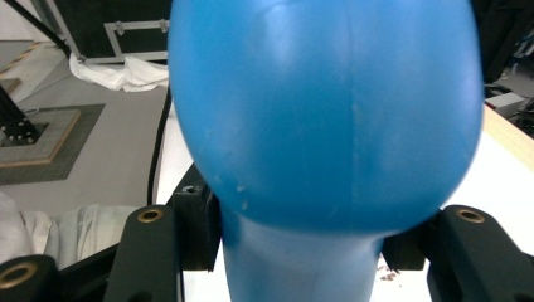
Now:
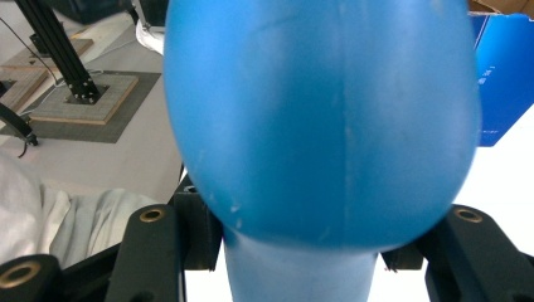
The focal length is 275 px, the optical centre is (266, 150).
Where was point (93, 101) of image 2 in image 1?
[33, 140]
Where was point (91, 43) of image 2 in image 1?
[18, 82]
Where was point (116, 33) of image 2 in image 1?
[46, 69]
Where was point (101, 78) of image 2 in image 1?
[37, 117]
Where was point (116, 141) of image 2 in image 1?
[66, 177]
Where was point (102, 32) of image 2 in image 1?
[30, 69]
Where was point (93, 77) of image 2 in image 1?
[29, 116]
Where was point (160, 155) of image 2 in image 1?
[118, 183]
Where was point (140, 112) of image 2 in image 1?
[88, 145]
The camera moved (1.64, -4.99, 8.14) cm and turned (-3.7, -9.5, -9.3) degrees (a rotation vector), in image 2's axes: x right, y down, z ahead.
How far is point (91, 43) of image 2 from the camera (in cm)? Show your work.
In image 1: (18, 82)
Lens distortion: small
Corrected for the turn = (18, 82) rotated by (3.7, 9.5, 9.3) degrees = (100, 40)
Shift in x = 100 − 91 = 9 px, too small to triangulate
Depth ≈ 196.9 cm
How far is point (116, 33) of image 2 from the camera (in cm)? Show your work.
In image 1: (46, 69)
Lens distortion: small
Corrected for the turn = (46, 69) rotated by (3.7, 9.5, 9.3) degrees = (124, 30)
Shift in x = 124 − 116 = 8 px, too small to triangulate
Depth ≈ 208.9 cm
